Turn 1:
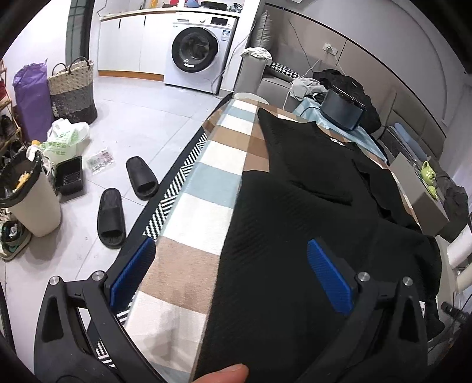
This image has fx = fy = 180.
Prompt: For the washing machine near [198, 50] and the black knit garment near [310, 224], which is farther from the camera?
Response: The washing machine is further.

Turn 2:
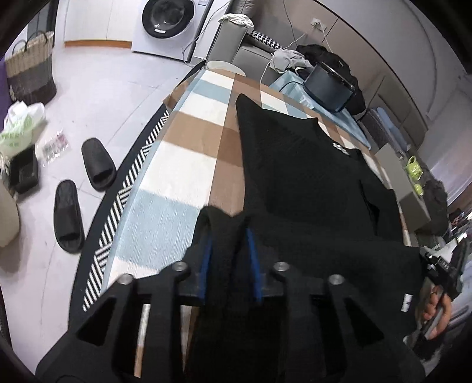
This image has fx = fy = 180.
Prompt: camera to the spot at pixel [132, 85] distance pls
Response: 1.08 m or so.

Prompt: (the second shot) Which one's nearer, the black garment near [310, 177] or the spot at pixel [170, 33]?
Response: The black garment near [310, 177], by the look of it.

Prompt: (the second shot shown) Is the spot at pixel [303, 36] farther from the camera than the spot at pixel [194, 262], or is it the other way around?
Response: Looks like the spot at pixel [303, 36].

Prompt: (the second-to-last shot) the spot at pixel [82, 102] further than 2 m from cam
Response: no

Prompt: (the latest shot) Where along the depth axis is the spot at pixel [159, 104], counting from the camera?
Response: 1.06 m, roughly.

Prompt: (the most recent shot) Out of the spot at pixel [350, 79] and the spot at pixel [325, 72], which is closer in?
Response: The spot at pixel [325, 72] is nearer the lens.

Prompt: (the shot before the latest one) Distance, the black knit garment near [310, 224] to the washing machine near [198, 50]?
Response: It's about 2.16 m.

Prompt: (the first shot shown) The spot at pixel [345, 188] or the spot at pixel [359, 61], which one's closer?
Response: The nearer one is the spot at pixel [345, 188].

